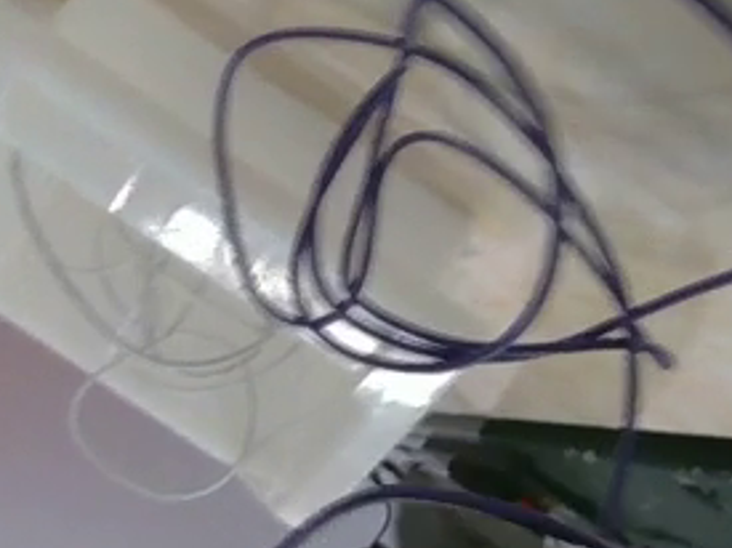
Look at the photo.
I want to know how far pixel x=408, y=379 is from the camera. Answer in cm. 21.0
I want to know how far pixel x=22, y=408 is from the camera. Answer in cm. 85.7
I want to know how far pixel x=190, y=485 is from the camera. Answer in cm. 87.9
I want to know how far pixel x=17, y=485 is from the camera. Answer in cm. 85.0
